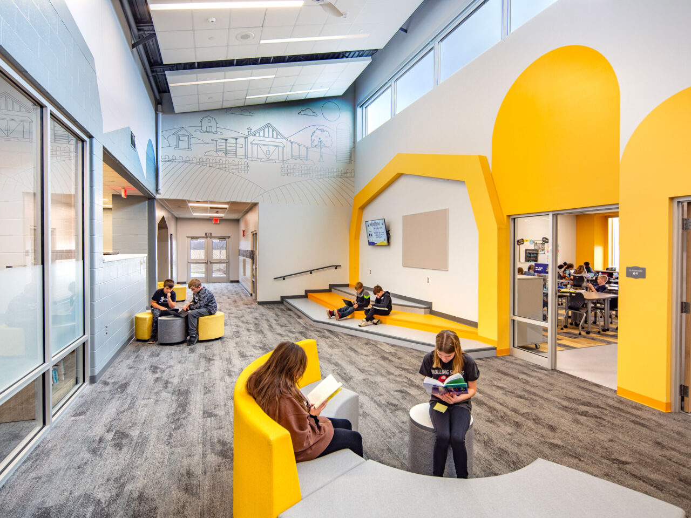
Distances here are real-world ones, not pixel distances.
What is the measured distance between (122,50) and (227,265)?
1219cm

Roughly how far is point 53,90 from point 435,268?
20.3 ft

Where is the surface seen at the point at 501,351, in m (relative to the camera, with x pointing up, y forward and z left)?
(-1.38, 5.70, -2.33)

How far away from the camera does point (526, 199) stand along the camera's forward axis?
540cm

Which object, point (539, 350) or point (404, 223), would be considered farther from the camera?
point (404, 223)

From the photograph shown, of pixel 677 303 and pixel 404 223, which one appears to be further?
pixel 404 223

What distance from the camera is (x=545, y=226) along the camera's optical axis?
531 centimetres

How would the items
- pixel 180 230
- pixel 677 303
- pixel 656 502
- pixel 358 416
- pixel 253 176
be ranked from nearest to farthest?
pixel 656 502, pixel 358 416, pixel 677 303, pixel 253 176, pixel 180 230

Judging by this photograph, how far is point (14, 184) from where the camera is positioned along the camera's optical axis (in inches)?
115

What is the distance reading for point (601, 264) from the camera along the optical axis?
12.3 meters

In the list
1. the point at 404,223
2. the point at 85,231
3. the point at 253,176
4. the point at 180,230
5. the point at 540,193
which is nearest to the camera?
the point at 85,231

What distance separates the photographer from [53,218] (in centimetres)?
356

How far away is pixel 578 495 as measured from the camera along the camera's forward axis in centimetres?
182

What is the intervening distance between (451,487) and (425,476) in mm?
149

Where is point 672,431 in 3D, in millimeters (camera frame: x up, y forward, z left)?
(-1480, 3236, -2796)

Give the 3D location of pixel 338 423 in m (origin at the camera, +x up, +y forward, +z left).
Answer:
(-1.07, 2.51, 0.04)

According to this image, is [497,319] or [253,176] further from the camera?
[253,176]

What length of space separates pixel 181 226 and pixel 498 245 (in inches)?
557

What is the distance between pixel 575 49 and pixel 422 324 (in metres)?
4.54

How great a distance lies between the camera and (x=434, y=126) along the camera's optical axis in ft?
24.3

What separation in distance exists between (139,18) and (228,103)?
328 cm

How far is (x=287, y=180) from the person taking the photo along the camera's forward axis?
11.0m

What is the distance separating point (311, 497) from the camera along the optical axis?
175 cm
